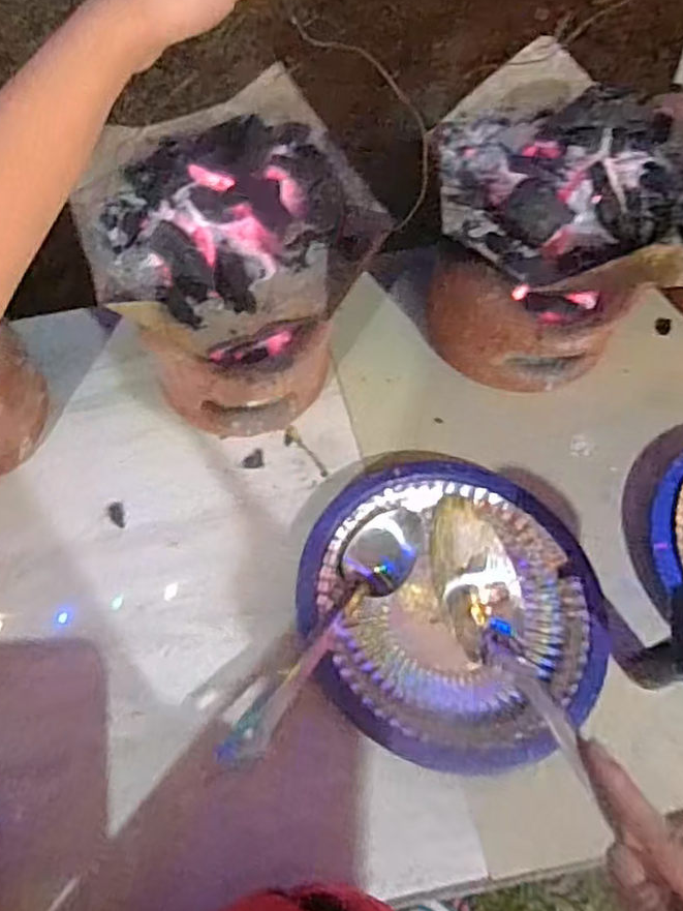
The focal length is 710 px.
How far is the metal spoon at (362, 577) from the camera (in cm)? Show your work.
Edges: (405, 507), (231, 765)
Real size across the line of sight ~ 26.6 cm
Size in the image = sqrt((405 - 231)**2 + (765 - 507)**2) = 311 px
Depth = focal length * real size / size in the image = 710 * 26.6 / 311 = 60.7 cm
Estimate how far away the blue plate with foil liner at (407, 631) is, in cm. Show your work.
Edges: (450, 456), (450, 774)
Real size across the line of sight ~ 28.0 cm
Size in the image = 774 - 456 = 318 px
Depth = focal length * real size / size in the image = 710 * 28.0 / 318 = 62.5 cm
